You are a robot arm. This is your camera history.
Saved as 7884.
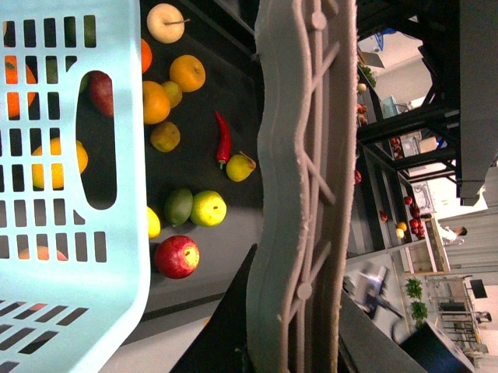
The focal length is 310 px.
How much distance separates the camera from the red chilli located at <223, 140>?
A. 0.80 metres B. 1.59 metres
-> A
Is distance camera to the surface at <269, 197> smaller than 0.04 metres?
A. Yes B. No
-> B
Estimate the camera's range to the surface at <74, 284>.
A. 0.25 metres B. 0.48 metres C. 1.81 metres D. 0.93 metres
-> A
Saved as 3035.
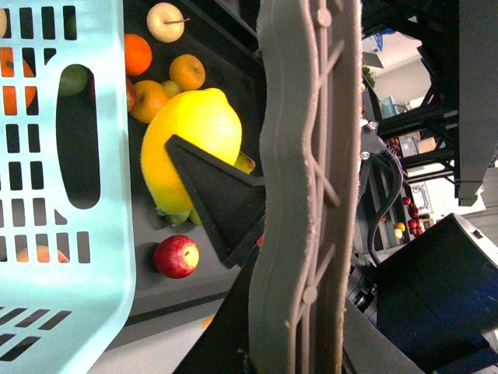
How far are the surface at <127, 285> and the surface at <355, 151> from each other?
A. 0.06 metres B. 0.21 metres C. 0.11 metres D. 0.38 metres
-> B
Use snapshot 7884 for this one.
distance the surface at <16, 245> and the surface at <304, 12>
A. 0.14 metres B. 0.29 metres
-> B
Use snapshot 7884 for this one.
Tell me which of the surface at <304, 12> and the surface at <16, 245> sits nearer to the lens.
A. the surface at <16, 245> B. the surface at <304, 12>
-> B
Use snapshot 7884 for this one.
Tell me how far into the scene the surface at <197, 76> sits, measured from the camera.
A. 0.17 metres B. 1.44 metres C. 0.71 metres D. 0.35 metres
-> C
